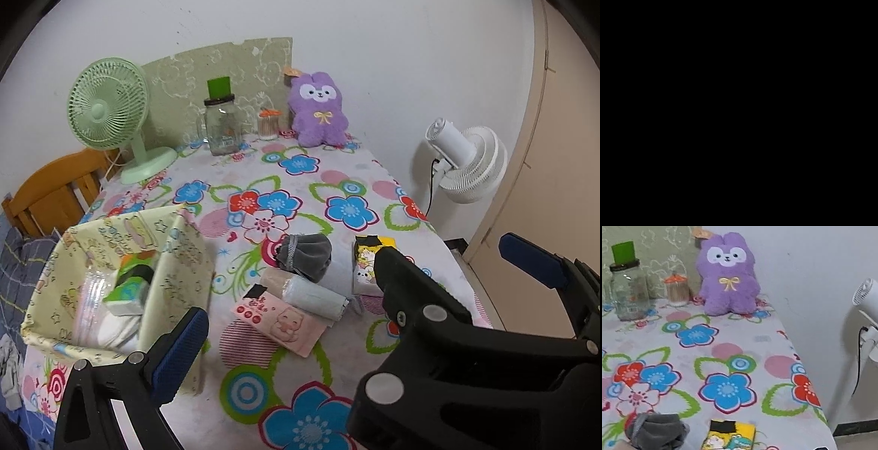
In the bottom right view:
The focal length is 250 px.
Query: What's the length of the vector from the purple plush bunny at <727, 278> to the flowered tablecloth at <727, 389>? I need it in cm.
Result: 28.8 centimetres
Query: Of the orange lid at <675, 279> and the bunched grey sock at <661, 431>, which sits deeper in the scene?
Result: The orange lid
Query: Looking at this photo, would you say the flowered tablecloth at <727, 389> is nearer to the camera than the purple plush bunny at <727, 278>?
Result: Yep
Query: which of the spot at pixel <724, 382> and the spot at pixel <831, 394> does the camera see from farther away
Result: The spot at pixel <831, 394>
